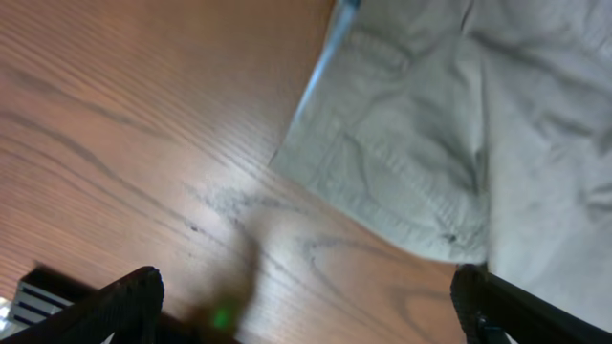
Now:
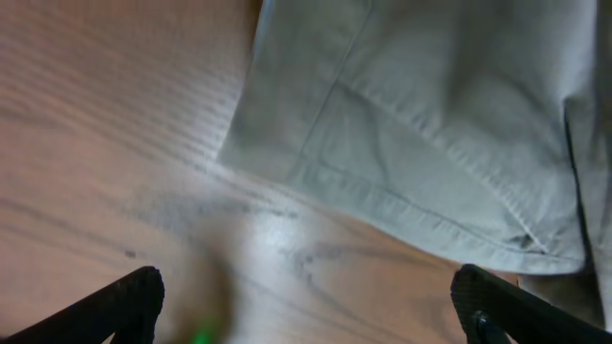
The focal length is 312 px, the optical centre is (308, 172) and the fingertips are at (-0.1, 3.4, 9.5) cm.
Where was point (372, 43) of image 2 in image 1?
[361, 112]
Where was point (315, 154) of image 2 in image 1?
[325, 170]
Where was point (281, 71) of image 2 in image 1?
[312, 121]
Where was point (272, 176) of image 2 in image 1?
[297, 182]
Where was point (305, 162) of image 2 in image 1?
[319, 175]
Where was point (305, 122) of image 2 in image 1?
[321, 151]
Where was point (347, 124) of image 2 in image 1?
[345, 154]
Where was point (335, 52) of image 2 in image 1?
[342, 114]
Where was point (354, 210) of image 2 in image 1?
[346, 209]
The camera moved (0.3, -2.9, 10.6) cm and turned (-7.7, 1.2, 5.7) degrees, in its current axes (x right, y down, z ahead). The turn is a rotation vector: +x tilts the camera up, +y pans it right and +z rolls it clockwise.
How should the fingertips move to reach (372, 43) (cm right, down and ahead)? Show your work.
Match in image 1: (361, 112)
Lens distortion: small, but there's too little parallax to triangulate reliably
Depth: about 13.1 cm
Right of the camera = (x - centre x) * depth / focal length = (372 - 308) * 13.1 / 312 = 2.7 cm
Down from the camera = (y - centre y) * depth / focal length = (43 - 172) * 13.1 / 312 = -5.4 cm
Offset = (right, down, depth) - fingertips = (2.7, -5.4, 13.1) - (-0.1, 3.4, 9.5) = (2.8, -8.8, 3.6) cm
Between the fingers? no
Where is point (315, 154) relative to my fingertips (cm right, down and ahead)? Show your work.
Match in image 1: (325, 170)
Lens distortion: small
Without the rotation = (325, 170) rotated by (7.7, -1.2, -5.7) degrees = (316, 126)
Shift in y = 126 - 154 = -28 px
Pixels from centre = 126 - 172 = -46 px
Depth = (focal length * move down - pixels from centre * move ahead) / shift = (312 * (-2.9) - (-46) * 10.6) / (-28) = (-904.8 - (-487.6)) / (-28) = -417.2 / (-28) = 14.9 cm
Right of the camera = (x - centre x) * depth / focal length = (315 - 308) * 14.9 / 312 = 0.3 cm
Down from the camera = (y - centre y) * depth / focal length = (154 - 172) * 14.9 / 312 = -0.9 cm
Offset = (right, down, depth) - fingertips = (0.3, -0.9, 14.9) - (-0.1, 3.4, 9.5) = (0.4, -4.3, 5.4) cm
Between the fingers? no
